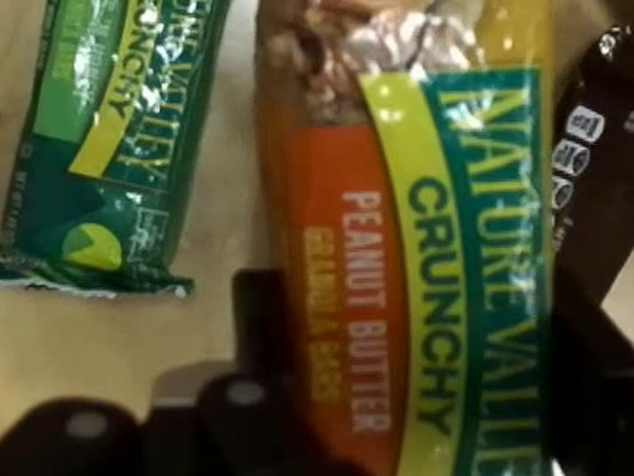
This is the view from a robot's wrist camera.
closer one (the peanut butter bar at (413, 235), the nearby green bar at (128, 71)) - The peanut butter bar.
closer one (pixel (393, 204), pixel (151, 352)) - Pixel (393, 204).
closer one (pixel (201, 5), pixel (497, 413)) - Pixel (497, 413).
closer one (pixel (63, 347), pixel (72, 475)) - Pixel (72, 475).
